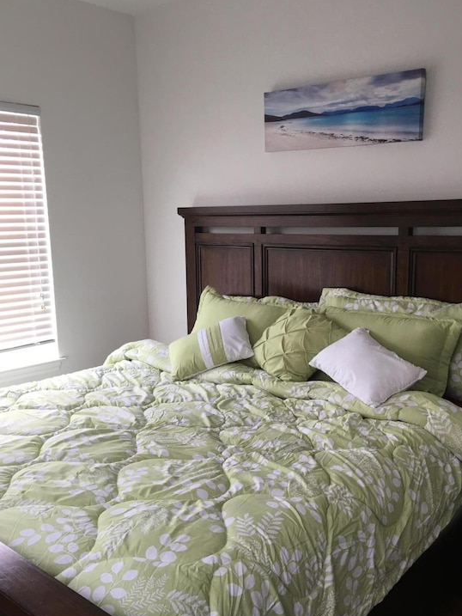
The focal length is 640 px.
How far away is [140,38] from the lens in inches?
162

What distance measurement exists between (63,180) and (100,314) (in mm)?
873

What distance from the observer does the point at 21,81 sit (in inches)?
142

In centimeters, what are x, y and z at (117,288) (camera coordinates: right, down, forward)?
(-75, -13, 422)

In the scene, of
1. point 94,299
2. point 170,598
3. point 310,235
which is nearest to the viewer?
point 170,598

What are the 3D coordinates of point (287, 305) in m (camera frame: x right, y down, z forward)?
(0.29, -0.01, 3.24)

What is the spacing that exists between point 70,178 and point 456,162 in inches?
88.7

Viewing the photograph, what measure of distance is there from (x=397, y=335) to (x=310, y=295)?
749 mm

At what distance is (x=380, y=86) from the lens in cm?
298

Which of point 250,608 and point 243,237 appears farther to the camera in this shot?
point 243,237

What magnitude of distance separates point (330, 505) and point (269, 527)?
0.23 m

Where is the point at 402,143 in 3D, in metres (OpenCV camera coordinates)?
(0.81, -0.77, 2.98)

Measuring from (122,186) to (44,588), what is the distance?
3.20 meters

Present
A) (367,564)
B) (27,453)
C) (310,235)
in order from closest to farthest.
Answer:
(367,564) < (27,453) < (310,235)

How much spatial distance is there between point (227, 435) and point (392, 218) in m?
1.34

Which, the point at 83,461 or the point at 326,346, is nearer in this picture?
the point at 83,461

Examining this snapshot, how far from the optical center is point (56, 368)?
12.9 feet

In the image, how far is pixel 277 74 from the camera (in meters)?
3.44

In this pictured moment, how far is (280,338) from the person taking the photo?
2911 mm

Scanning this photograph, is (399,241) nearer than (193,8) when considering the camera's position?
Yes

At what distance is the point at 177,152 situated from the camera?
405cm

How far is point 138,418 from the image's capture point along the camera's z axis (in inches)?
98.3

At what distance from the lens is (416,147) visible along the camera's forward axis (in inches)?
116
